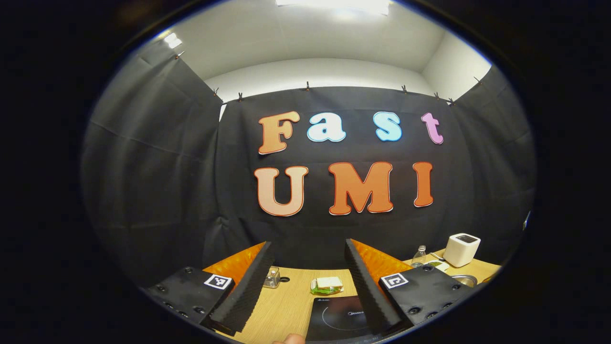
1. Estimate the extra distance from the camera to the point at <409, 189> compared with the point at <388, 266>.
64 cm
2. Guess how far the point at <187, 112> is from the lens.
64 cm
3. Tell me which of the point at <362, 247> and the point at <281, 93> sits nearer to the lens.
the point at <362, 247>
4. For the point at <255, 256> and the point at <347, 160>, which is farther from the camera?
the point at <347, 160>
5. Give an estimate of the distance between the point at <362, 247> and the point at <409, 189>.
81 cm
